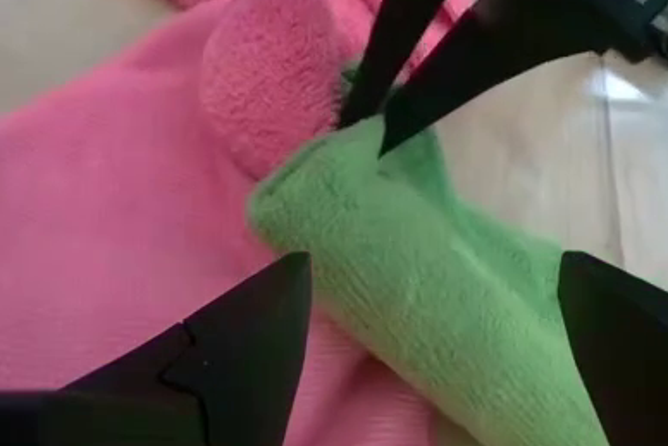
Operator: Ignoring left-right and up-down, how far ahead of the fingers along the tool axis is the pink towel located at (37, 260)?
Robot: Approximately 2.0cm
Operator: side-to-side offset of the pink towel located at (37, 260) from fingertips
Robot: Left 9.4cm
